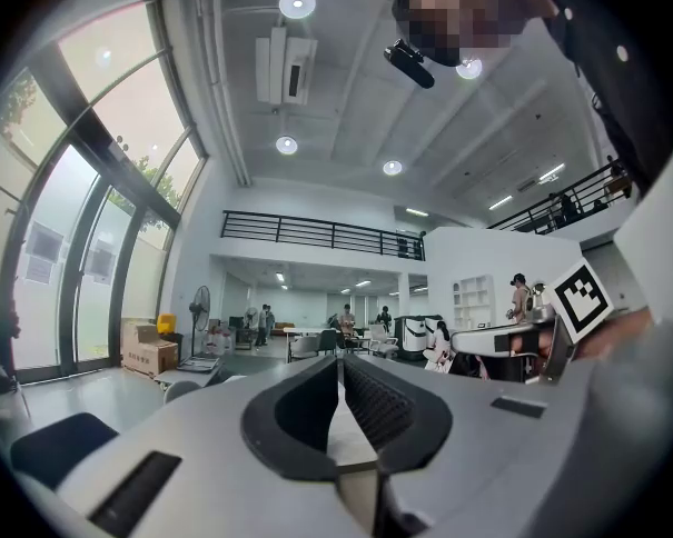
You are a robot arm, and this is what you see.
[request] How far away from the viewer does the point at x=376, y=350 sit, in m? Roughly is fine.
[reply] 3.1
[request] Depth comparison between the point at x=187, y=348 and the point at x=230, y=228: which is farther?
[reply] point at x=230, y=228
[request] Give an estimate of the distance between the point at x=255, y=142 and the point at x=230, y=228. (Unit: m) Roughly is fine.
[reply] 2.6
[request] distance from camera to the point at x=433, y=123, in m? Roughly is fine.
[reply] 3.2
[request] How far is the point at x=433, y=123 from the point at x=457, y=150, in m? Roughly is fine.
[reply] 1.3
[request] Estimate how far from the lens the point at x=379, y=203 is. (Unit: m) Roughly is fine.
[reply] 5.0
